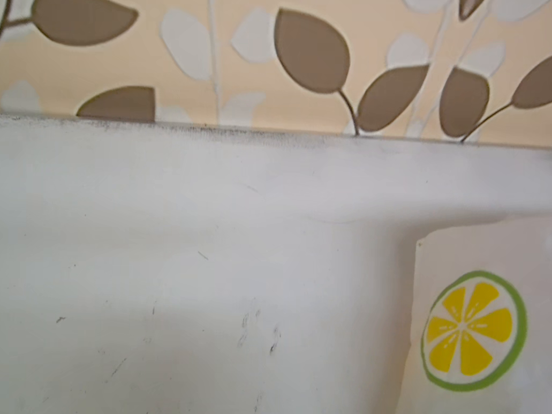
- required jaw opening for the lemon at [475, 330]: 5.6 cm
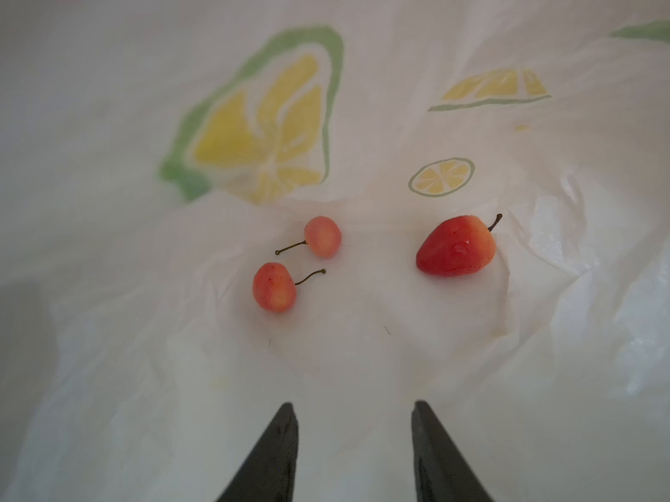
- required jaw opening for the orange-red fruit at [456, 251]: 7.0 cm
